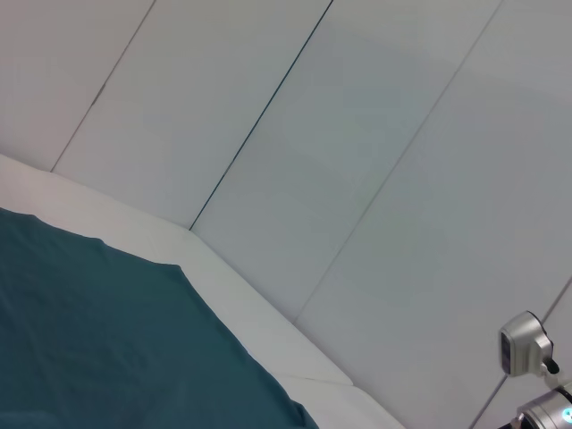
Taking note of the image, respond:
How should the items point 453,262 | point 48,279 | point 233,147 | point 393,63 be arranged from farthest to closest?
point 233,147
point 393,63
point 453,262
point 48,279

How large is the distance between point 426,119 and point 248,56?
1.337 ft

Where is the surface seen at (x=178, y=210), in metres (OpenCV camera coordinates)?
(-0.239, -0.018, 1.274)

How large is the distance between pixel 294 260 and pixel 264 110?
1.228 ft

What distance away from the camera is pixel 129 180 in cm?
115.1

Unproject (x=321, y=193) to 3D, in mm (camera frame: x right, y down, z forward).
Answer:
(87, -53, 1152)

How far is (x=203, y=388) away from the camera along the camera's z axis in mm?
588

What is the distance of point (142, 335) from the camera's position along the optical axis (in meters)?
0.62

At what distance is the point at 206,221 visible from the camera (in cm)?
130.8

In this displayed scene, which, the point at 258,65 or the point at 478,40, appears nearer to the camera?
the point at 478,40

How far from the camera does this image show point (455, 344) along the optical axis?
3.024 feet

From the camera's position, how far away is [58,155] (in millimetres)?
1033

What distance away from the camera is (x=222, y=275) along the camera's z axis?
1.12 meters

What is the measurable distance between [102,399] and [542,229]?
2.399 feet

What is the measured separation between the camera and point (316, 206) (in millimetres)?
1150

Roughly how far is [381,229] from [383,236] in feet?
0.05

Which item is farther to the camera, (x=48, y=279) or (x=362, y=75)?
(x=362, y=75)

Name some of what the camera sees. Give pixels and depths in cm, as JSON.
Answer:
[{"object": "table before grey wall panels", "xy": [116, 340], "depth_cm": 57.1}, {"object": "shirt", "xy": [90, 323], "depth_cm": 57.0}]
